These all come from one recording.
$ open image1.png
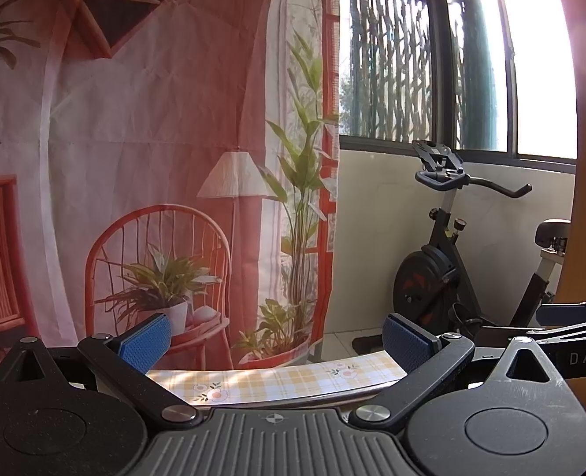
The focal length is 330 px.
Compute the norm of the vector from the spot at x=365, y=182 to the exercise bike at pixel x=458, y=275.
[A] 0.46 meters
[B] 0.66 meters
B
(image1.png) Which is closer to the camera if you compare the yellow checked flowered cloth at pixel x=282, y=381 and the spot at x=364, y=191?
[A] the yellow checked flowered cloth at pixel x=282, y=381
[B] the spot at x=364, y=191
A
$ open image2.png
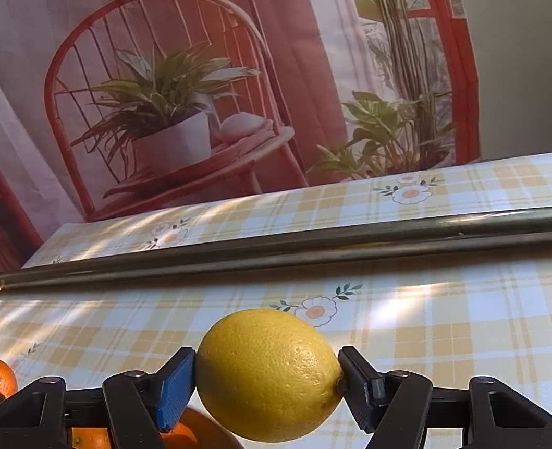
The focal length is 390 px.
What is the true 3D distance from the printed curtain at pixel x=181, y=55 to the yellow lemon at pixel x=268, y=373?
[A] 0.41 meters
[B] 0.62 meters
B
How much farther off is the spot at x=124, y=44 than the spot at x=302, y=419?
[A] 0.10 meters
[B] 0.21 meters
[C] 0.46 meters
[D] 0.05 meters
C
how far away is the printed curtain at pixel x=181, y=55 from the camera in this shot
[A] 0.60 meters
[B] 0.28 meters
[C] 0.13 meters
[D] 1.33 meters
A
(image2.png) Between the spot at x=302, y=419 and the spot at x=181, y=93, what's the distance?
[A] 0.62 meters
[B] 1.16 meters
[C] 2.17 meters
A
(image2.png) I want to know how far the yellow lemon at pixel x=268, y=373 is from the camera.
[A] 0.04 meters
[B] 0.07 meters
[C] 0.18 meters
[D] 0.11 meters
D
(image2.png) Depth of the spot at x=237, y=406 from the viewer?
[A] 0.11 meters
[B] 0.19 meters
A
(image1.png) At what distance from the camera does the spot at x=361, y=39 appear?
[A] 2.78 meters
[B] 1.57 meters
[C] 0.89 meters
B
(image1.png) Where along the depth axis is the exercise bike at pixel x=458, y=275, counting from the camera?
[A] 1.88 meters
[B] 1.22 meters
B
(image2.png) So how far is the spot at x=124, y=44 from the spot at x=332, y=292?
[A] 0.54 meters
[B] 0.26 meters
A
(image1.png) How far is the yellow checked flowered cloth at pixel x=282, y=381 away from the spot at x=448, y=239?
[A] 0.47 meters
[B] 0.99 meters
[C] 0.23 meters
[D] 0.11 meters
B
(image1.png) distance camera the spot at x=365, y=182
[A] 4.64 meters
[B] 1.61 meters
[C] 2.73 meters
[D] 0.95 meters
B
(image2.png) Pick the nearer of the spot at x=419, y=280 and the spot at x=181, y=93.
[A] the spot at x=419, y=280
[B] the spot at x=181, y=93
A
